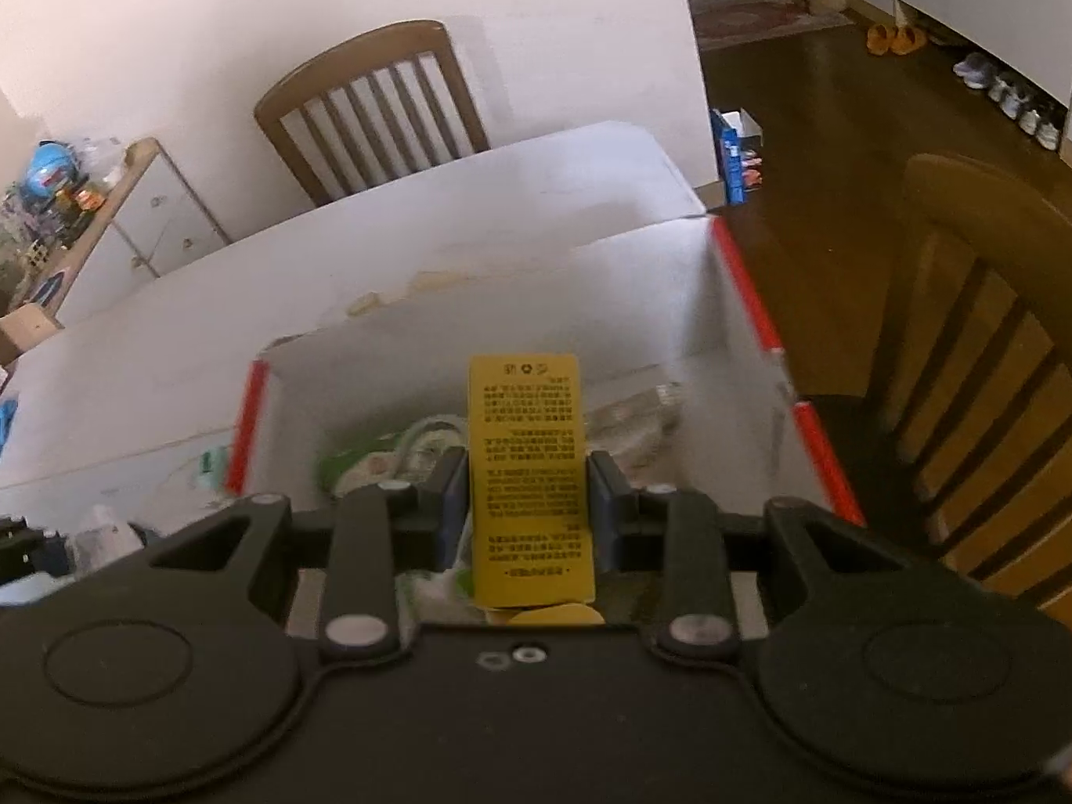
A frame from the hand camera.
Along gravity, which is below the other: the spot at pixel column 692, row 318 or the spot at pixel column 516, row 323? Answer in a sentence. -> Of the spot at pixel column 692, row 318 and the spot at pixel column 516, row 323, the spot at pixel column 692, row 318 is lower.
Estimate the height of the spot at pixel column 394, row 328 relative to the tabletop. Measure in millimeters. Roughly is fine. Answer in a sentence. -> Measured up from the tabletop, the spot at pixel column 394, row 328 is at 98 mm.
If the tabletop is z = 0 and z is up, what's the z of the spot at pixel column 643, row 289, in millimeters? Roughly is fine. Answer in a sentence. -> The spot at pixel column 643, row 289 is 72 mm above the tabletop.
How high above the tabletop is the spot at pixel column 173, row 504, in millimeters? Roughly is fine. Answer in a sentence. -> The spot at pixel column 173, row 504 is 0 mm above the tabletop.
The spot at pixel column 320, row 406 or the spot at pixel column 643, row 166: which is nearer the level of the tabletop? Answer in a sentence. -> Of the spot at pixel column 320, row 406 and the spot at pixel column 643, row 166, the spot at pixel column 643, row 166 is lower.
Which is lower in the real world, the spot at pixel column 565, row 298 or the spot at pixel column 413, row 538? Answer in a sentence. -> The one that's lower is the spot at pixel column 565, row 298.
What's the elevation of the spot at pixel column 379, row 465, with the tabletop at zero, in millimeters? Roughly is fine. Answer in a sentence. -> Measured up from the tabletop, the spot at pixel column 379, row 465 is at 49 mm.
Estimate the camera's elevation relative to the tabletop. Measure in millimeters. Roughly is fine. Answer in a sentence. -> The lens's height over the tabletop is 309 mm.
